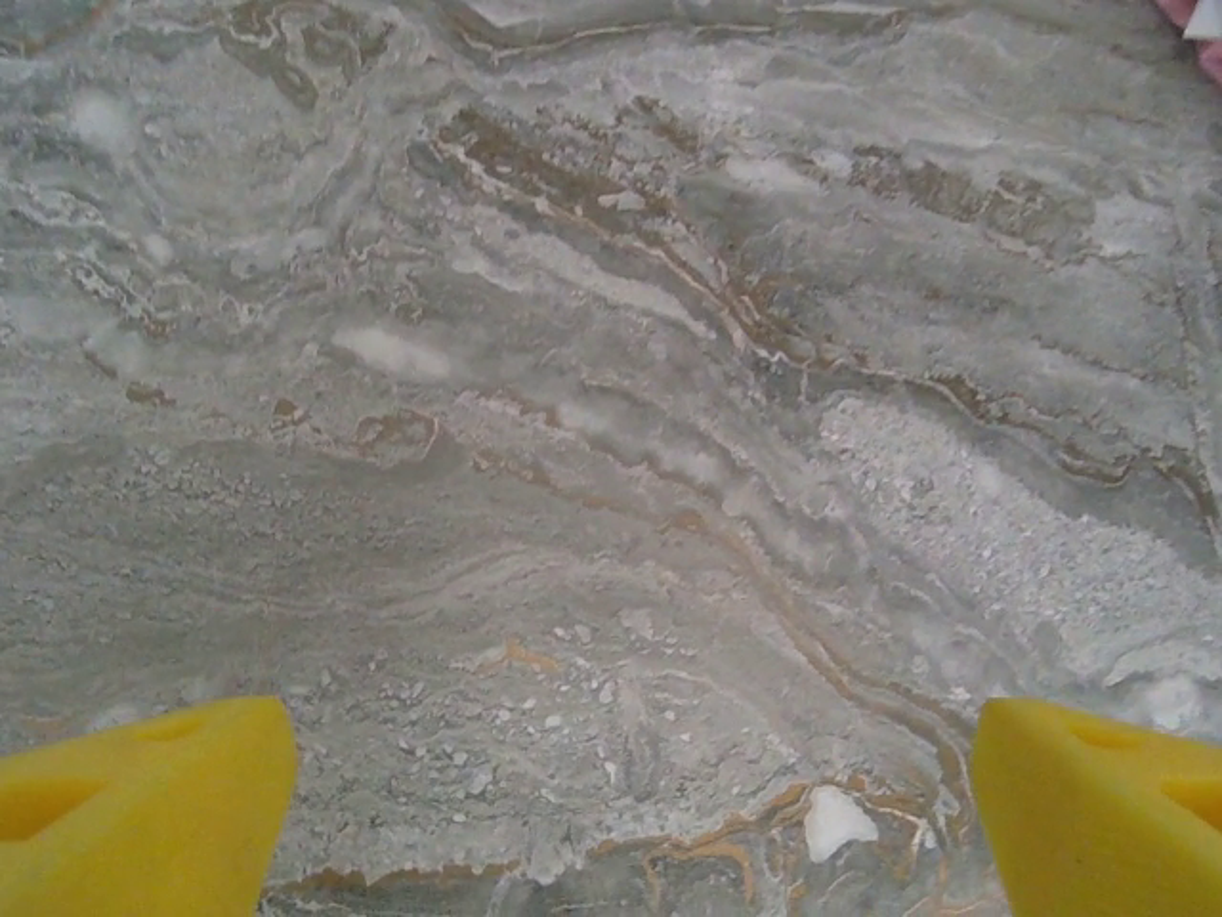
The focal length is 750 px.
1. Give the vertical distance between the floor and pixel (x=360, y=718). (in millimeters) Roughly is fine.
roughly 0 mm
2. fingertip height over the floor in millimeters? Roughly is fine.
roughly 104 mm
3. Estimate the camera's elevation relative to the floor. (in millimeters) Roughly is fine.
roughly 199 mm
